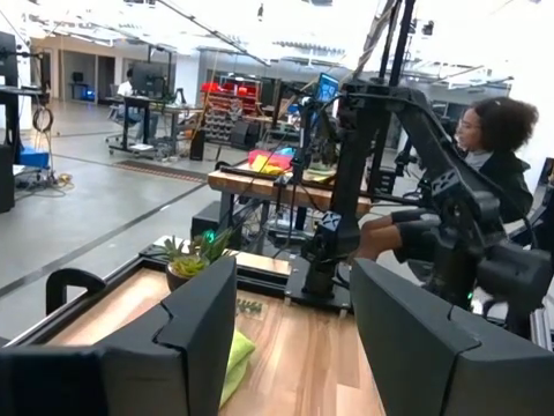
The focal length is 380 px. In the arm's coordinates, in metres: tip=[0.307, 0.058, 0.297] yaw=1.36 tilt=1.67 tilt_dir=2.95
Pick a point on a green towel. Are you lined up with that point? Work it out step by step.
Green towel: pixel (242, 346)
Going straight down, the gripper lands: below the picture
Gap right in the picture ≈ -0.012 m
Gap up in the picture ≈ 0.350 m
Picture right, in the arm's axes = (cos(yaw), sin(yaw)) = (cos(1.36), sin(1.36)) = (0.209, 0.978)
Picture up, in the arm's axes = (-sin(yaw), cos(yaw)) = (-0.978, 0.209)
Move = gap right × picture right + gap up × picture up = -0.012 × (0.209, 0.978) + 0.350 × (-0.978, 0.209) = (-0.345, 0.061) m
Target = tip + move = (0.307, 0.058) + (-0.345, 0.061) = (-0.038, 0.119) m
Length of the move = √((-0.345)² + 0.061²) = 0.350 m
Lined up (within 0.02 m)? 0.350 ≥ 0.02, so no
